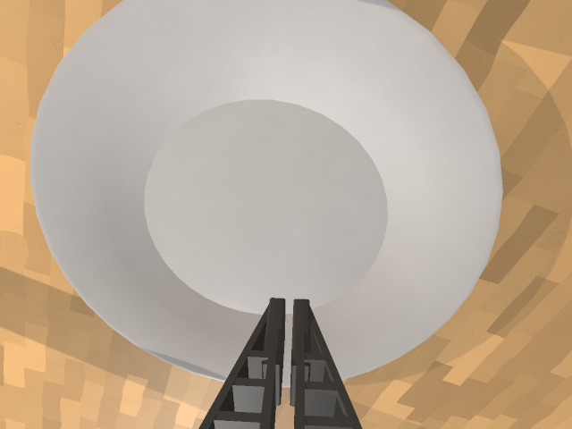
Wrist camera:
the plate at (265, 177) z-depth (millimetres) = 192
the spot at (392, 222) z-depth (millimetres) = 200
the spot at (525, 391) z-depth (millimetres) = 267
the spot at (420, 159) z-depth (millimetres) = 176
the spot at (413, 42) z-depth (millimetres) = 144
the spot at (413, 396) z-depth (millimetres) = 277
